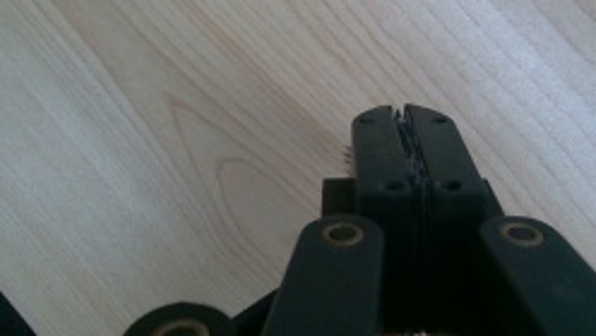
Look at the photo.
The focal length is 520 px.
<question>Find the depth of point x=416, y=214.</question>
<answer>Somewhere near 84 mm.</answer>
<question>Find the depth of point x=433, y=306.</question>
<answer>Somewhere near 83 mm.</answer>
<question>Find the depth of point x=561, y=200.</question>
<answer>Somewhere near 176 mm.</answer>
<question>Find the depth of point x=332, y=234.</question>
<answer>Somewhere near 76 mm.</answer>
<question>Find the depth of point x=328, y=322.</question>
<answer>Somewhere near 58 mm.</answer>
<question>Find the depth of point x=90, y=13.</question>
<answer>Somewhere near 200 mm.</answer>
